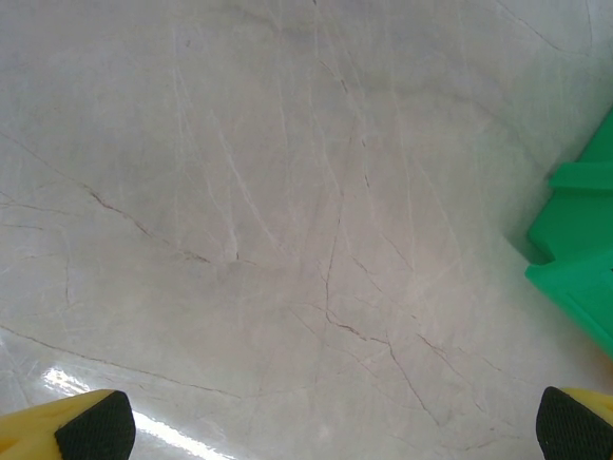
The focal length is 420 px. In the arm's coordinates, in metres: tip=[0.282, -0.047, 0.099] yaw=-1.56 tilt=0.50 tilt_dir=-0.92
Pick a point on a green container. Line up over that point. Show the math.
Green container: pixel (608, 216)
Spot straight below the gripper: (251, 311)
Gap right in the picture ≈ 0.143 m
Gap up in the picture ≈ 0.036 m
Picture right, in the arm's axes = (cos(yaw), sin(yaw)) = (cos(-1.56), sin(-1.56)) = (0.011, -1.000)
Picture up, in the arm's axes = (-sin(yaw), cos(yaw)) = (1.000, 0.011)
Move = gap right · picture right + gap up · picture up = 0.143 · (0.011, -1.000) + 0.036 · (1.000, 0.011) = (0.038, -0.143) m
Goal = tip + move = (0.282, -0.047) + (0.038, -0.143) = (0.320, -0.190) m
Distance to move = √(0.038² + (-0.143)²) = 0.148 m
Already lined up (within 0.02 m)? 0.148 ≥ 0.02, so no
